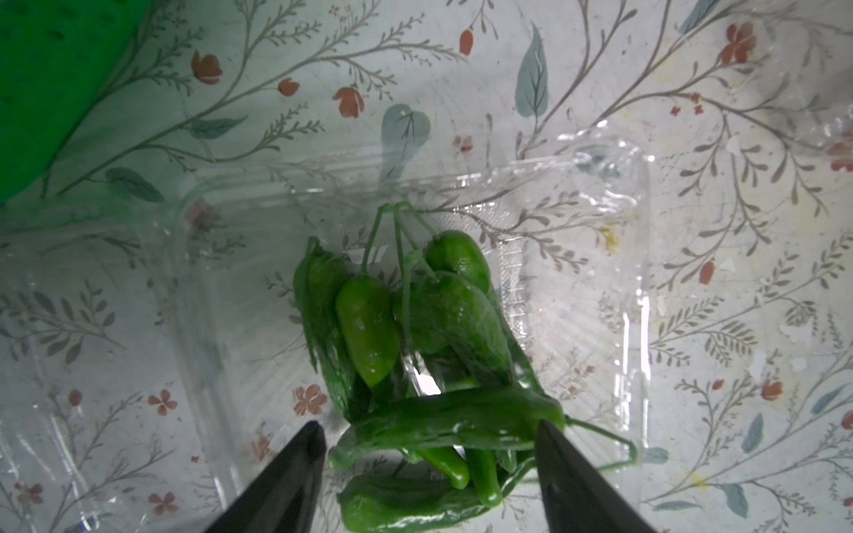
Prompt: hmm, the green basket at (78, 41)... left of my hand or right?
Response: left

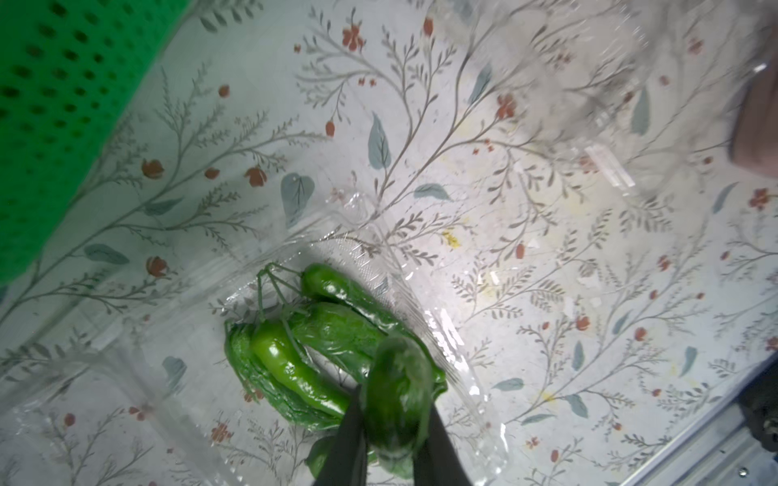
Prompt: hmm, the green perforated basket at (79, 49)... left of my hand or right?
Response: left

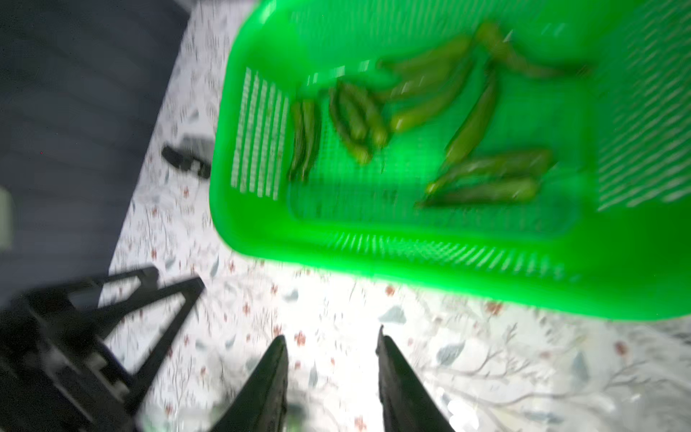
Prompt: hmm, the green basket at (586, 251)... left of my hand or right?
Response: right

